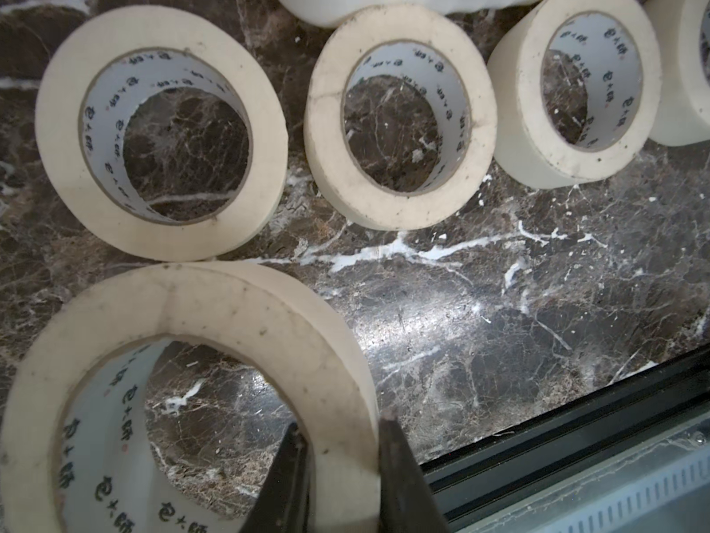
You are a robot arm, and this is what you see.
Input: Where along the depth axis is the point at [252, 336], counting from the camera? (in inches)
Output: The distance from the camera to the point at [252, 336] is 2.9 inches.
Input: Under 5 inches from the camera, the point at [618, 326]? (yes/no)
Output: no
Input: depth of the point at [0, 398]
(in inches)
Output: Seen from the camera, the point at [0, 398] lies at a depth of 6.6 inches.
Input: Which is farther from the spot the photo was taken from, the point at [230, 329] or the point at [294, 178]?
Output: Checking the point at [230, 329] against the point at [294, 178], the farther from the camera turns out to be the point at [294, 178].
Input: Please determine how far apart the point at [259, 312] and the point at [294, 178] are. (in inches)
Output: From the point at [259, 312] to the point at [294, 178] it is 5.5 inches.
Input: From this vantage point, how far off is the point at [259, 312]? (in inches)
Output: Along the camera's viewing axis, the point at [259, 312] is 2.9 inches out.
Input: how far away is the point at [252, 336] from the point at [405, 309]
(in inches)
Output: The vector from the point at [405, 309] to the point at [252, 336] has a length of 6.4 inches.
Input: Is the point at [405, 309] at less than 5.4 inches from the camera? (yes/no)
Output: no
